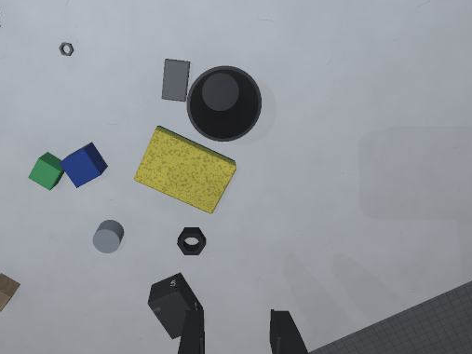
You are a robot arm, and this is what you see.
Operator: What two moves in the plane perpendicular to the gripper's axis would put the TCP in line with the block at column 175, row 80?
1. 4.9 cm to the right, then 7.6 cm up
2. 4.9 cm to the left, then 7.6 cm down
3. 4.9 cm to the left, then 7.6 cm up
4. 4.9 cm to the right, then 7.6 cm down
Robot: 3
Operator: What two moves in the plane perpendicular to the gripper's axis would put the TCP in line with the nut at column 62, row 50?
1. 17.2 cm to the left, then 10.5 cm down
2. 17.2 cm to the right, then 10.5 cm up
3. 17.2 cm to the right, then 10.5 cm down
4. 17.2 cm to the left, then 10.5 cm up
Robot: 4
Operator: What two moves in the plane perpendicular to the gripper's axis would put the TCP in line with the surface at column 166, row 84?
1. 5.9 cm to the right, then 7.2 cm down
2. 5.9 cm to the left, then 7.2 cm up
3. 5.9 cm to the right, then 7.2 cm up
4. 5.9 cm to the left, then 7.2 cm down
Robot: 2
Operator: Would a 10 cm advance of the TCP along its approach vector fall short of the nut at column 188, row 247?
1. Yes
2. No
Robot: 1
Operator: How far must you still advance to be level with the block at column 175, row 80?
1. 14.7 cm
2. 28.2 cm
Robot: 2
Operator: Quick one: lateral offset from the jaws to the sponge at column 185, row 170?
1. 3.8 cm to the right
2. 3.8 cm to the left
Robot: 2
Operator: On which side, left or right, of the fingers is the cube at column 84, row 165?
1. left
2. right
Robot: 1
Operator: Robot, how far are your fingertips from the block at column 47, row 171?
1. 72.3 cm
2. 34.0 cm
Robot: 2
